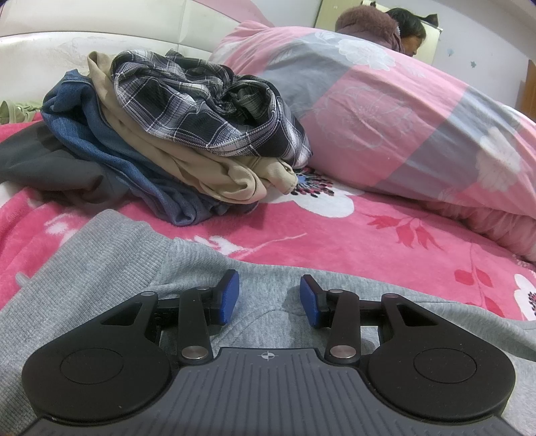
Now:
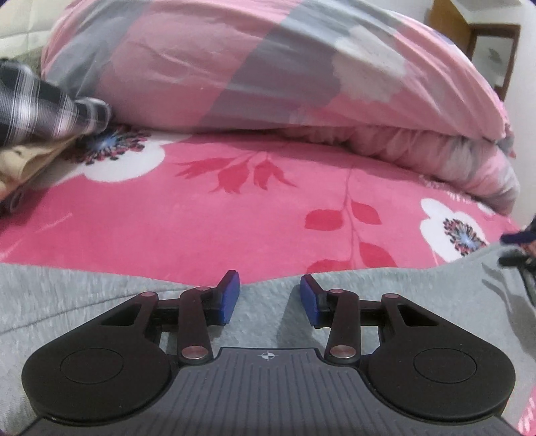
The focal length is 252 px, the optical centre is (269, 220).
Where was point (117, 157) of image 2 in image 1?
[316, 195]
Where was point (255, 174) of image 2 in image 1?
[417, 236]
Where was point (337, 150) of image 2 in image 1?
[460, 225]
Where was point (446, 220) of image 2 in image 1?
[530, 293]
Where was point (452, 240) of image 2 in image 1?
[533, 308]
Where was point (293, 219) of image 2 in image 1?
[448, 273]
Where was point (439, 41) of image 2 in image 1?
out of view
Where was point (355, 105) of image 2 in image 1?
[483, 192]
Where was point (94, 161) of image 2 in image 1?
[298, 193]
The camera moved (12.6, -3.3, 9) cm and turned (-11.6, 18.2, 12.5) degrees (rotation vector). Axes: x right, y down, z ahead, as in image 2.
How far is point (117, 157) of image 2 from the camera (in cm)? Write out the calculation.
Match in image 1: (316, 195)
Lens distortion: too large to triangulate
Estimated depth ≈ 26.3 cm
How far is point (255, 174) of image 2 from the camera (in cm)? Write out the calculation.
Match in image 1: (417, 236)
Lens distortion: too large to triangulate
Estimated depth ≈ 30.8 cm
